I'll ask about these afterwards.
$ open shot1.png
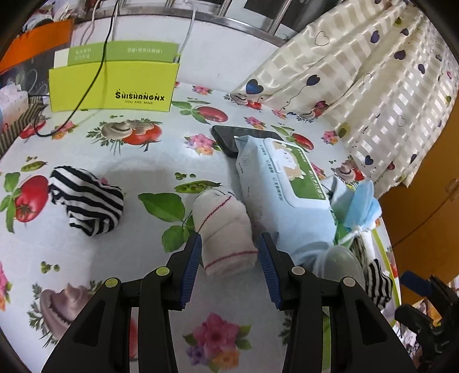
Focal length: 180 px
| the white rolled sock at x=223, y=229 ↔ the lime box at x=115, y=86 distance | 29.4 centimeters |
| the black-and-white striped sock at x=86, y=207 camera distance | 11.1 centimeters |
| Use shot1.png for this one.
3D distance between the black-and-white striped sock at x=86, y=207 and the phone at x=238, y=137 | 20.3 centimeters |
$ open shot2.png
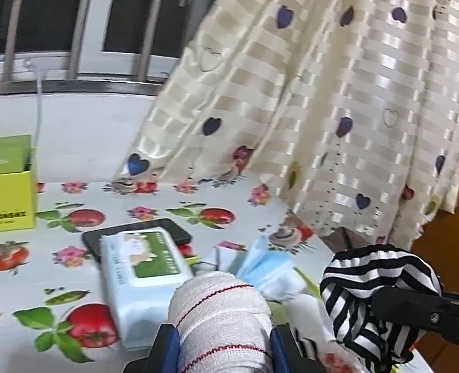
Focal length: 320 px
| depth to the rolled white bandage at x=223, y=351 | 9.5 centimeters |
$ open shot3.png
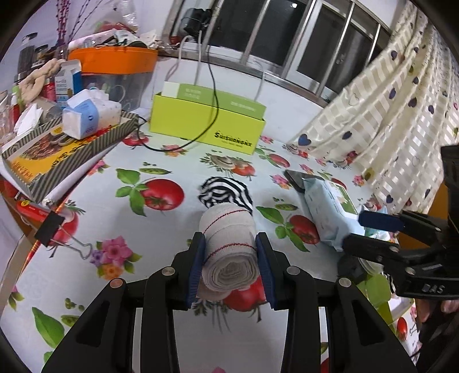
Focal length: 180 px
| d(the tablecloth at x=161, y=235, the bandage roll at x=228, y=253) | 12.4 centimeters |
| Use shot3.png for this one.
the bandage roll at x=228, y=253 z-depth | 10.2 centimeters |
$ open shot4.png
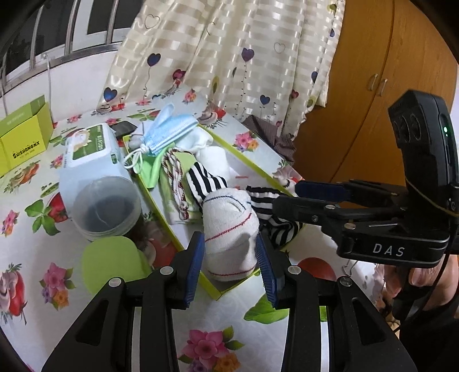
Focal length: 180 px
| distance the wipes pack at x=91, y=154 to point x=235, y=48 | 54.8 centimeters |
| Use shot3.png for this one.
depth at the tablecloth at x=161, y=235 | 19.5 centimeters |
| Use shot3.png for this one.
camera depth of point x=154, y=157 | 30.8 centimeters |
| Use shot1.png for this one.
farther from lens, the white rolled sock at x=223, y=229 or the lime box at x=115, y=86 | the lime box |
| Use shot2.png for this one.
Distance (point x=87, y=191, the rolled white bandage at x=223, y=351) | 58.0 centimeters |
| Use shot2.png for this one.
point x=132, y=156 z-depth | 63.1 centimeters |
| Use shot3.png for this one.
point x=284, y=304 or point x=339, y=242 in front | point x=284, y=304 |
